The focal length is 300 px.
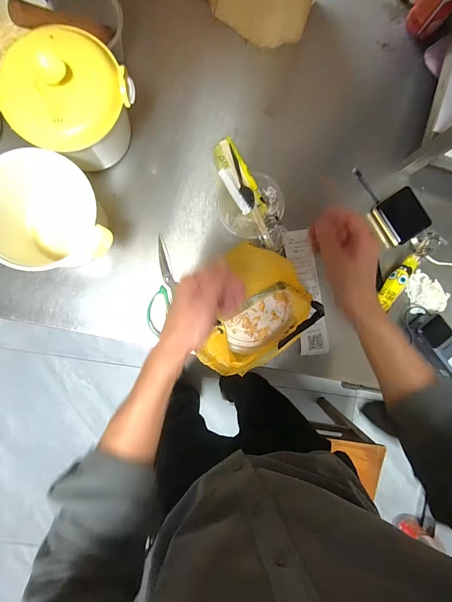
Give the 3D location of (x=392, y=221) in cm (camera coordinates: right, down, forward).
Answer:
(31.0, -14.8, 56.7)

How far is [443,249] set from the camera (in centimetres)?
65.5

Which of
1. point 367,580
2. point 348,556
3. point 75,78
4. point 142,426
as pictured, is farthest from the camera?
point 75,78

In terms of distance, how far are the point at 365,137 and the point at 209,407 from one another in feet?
3.603

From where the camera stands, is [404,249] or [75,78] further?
[404,249]

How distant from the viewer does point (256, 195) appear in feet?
1.717

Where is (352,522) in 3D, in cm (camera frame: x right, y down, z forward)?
(11.4, 20.1, 27.6)

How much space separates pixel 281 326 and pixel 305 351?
0.090 m

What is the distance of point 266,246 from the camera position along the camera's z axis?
526 millimetres

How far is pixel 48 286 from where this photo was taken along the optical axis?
55.0 centimetres

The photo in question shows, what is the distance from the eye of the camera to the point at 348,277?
39.9 centimetres

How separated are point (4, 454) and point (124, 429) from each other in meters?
1.385

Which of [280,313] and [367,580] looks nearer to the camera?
[367,580]

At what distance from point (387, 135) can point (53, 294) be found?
2.502 ft

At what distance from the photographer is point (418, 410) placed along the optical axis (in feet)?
1.180

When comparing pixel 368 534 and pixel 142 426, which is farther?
pixel 142 426

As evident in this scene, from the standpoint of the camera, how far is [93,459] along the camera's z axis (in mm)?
296

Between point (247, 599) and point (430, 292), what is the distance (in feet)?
1.907

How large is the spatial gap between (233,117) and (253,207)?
20.1cm

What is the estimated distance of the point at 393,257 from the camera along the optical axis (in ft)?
1.966

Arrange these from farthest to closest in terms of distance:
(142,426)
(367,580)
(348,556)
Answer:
(142,426)
(348,556)
(367,580)

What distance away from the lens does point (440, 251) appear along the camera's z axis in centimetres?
65.7

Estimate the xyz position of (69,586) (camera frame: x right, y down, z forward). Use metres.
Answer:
(-0.126, 0.230, 0.245)
